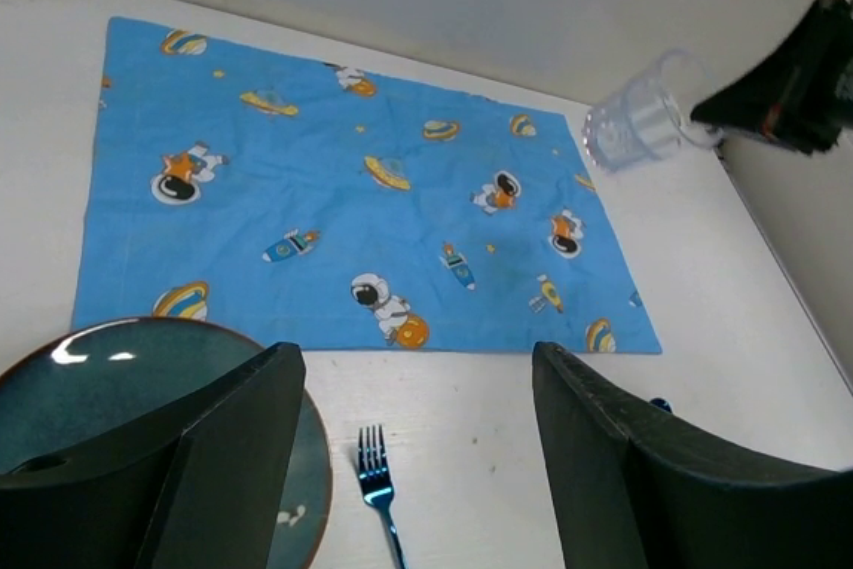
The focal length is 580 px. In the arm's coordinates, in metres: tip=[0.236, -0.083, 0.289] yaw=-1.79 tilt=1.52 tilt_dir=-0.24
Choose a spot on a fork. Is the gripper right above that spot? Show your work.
Fork: pixel (378, 489)
Where the gripper would land: (248, 560)
Gap right in the picture ≈ 0.082 m
Gap up in the picture ≈ 0.054 m
Picture right, in the arm's axes = (cos(yaw), sin(yaw)) = (cos(-1.79), sin(-1.79)) = (-0.217, -0.976)
Picture up, in the arm's axes = (-sin(yaw), cos(yaw)) = (0.976, -0.217)
Move = gap right × picture right + gap up × picture up = 0.082 × (-0.217, -0.976) + 0.054 × (0.976, -0.217) = (0.035, -0.092) m
Goal = tip + move = (0.236, -0.083) + (0.035, -0.092) = (0.271, -0.175) m
Distance to move = √(0.035² + (-0.092)²) = 0.098 m
Lined up (within 0.02 m)? 0.098 ≥ 0.02, so no
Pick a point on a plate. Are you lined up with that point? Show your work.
Plate: pixel (97, 378)
Where the gripper would land: (248, 560)
Gap right in the picture ≈ -0.114 m
Gap up in the picture ≈ 0.094 m
Picture right, in the arm's axes = (cos(yaw), sin(yaw)) = (cos(-1.79), sin(-1.79)) = (-0.217, -0.976)
Picture up, in the arm's axes = (-sin(yaw), cos(yaw)) = (0.976, -0.217)
Move = gap right × picture right + gap up × picture up = -0.114 × (-0.217, -0.976) + 0.094 × (0.976, -0.217) = (0.116, 0.091) m
Goal = tip + move = (0.236, -0.083) + (0.116, 0.091) = (0.352, 0.008) m
Distance to move = √(0.116² + 0.091²) = 0.147 m
Lined up (within 0.02 m)? 0.147 ≥ 0.02, so no
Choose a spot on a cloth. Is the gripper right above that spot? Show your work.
Cloth: pixel (315, 205)
Where the gripper would land: (248, 560)
Gap right in the picture ≈ 0.005 m
Gap up in the picture ≈ 0.303 m
Picture right, in the arm's axes = (cos(yaw), sin(yaw)) = (cos(-1.79), sin(-1.79)) = (-0.217, -0.976)
Picture up, in the arm's axes = (-sin(yaw), cos(yaw)) = (0.976, -0.217)
Move = gap right × picture right + gap up × picture up = 0.005 × (-0.217, -0.976) + 0.303 × (0.976, -0.217) = (0.295, -0.071) m
Goal = tip + move = (0.236, -0.083) + (0.295, -0.071) = (0.531, -0.154) m
Distance to move = √(0.295² + (-0.071)²) = 0.303 m
Lined up (within 0.02 m)? 0.303 ≥ 0.02, so no
